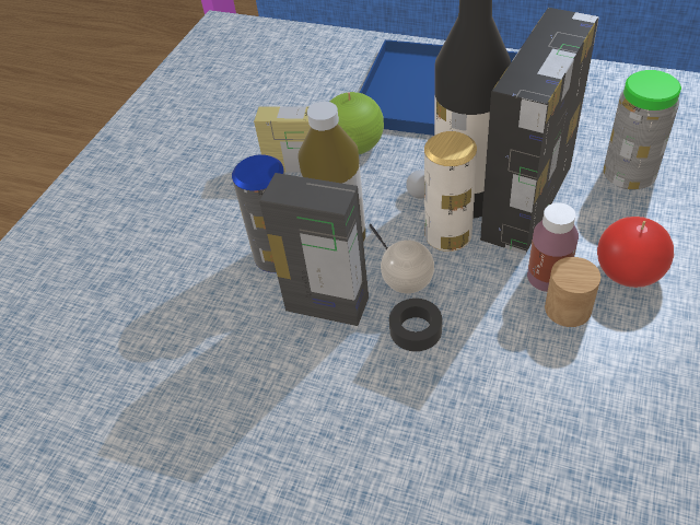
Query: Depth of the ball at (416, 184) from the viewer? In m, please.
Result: Around 0.860 metres
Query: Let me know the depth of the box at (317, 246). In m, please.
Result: Around 0.686 metres
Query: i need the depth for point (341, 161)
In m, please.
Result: Around 0.740 metres
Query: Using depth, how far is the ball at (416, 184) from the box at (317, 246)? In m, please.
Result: Around 0.219 metres
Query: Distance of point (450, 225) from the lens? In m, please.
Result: Around 0.788 metres
